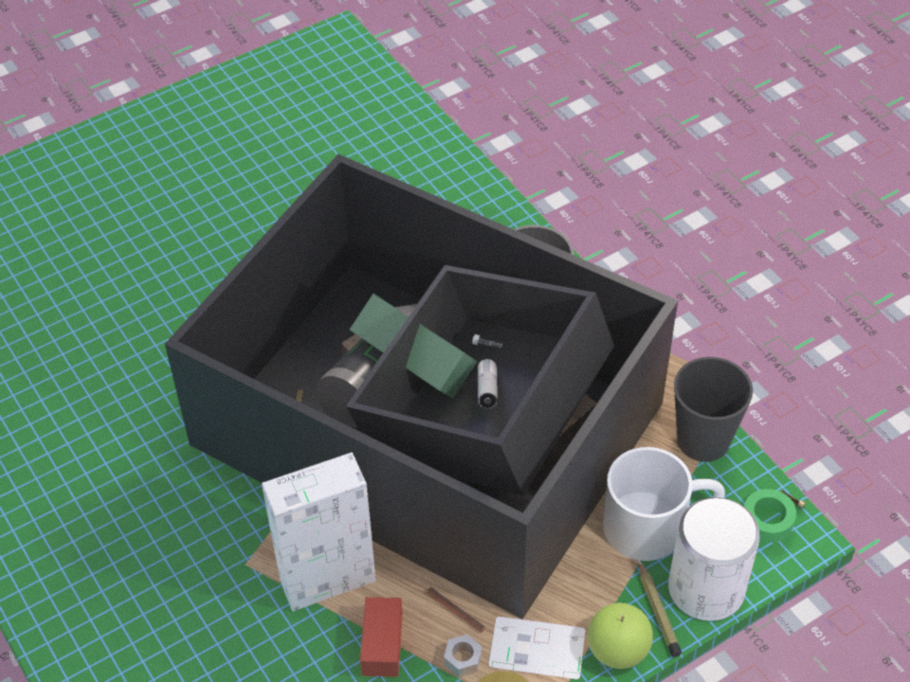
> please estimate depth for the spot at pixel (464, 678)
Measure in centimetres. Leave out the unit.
150
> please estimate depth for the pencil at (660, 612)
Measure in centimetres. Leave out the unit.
153
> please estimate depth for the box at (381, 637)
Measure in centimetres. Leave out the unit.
149
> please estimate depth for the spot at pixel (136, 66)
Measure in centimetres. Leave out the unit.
331
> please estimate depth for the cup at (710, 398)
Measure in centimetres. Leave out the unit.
165
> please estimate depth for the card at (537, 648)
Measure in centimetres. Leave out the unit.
151
